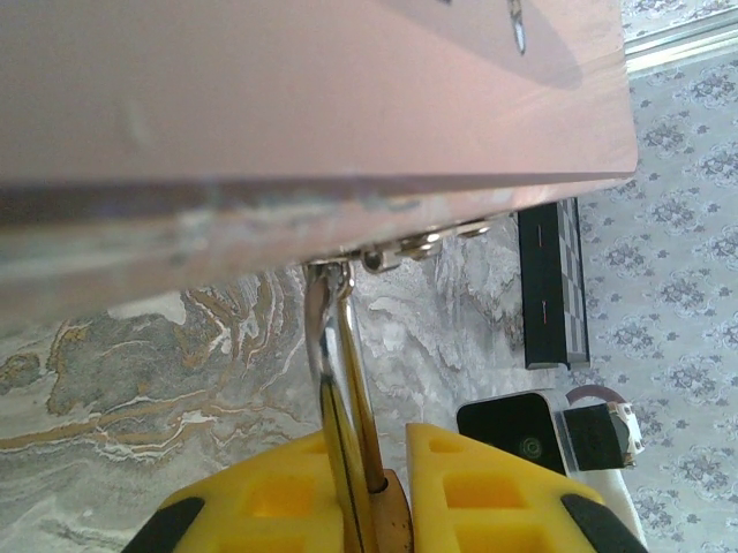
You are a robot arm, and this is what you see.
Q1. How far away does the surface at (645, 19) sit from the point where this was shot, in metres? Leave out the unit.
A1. 0.603

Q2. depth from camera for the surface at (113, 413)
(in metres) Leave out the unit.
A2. 0.109

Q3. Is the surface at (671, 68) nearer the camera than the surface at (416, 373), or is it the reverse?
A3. surface at (416, 373)

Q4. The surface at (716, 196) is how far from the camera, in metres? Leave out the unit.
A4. 0.589

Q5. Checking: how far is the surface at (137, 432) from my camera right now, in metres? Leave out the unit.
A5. 0.114

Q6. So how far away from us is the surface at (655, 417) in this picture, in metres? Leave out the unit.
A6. 0.576

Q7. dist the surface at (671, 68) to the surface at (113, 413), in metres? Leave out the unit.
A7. 0.807

